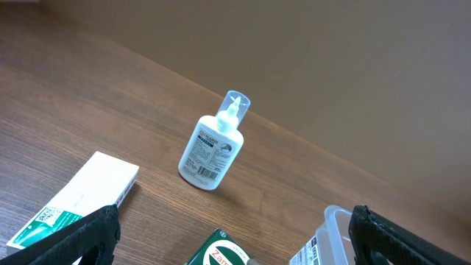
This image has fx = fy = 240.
**Question:** Which way in the onboard image, up or down, gets the tool pointing at the green packet?
(A) down
(B) up
**Answer:** A

**Question:** how far do I still have to push forward to be even with the white box at (97, 188)
(A) 11.5 cm
(B) 53.0 cm
(C) 24.6 cm
(D) 113.9 cm
**Answer:** A

**Question:** Lateral offset, tool tip to the white box at (97, 188)?
(A) 13.6 cm left
(B) 13.6 cm right
**Answer:** A

**Question:** Should the TCP slide left or right to align with the green packet?
(A) right
(B) left
**Answer:** B

